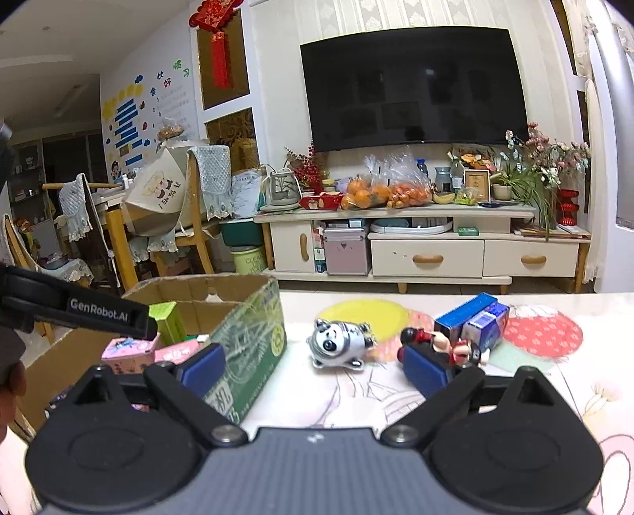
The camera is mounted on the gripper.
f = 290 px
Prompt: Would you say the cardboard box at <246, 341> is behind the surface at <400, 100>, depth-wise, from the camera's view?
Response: No

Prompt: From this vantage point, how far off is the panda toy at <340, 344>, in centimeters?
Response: About 32cm from the camera.

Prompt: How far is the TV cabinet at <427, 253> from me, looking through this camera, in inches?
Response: About 51in from the camera.

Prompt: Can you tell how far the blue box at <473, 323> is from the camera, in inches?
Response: Around 11in.

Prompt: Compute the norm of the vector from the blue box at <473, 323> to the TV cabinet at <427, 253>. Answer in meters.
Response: About 1.07m.

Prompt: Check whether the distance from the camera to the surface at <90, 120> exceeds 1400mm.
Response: Yes

